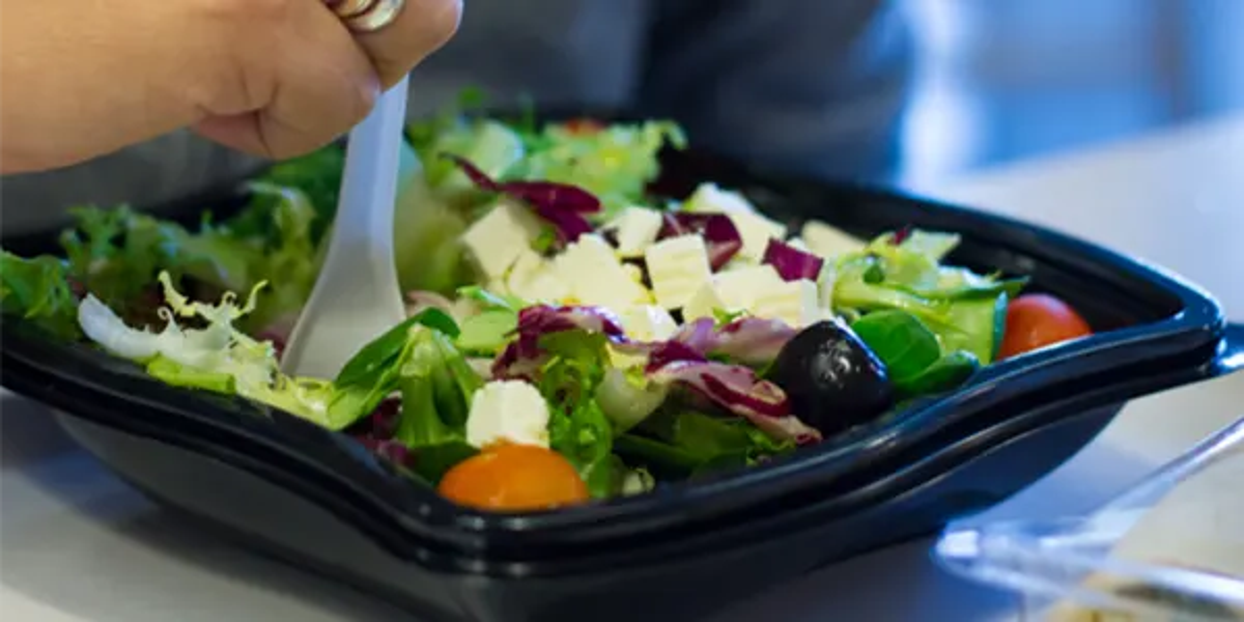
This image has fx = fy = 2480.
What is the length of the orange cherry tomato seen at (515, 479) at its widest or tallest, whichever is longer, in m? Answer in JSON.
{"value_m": 0.027}
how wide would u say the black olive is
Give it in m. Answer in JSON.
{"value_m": 0.020}
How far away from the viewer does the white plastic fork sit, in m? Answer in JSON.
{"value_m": 0.586}
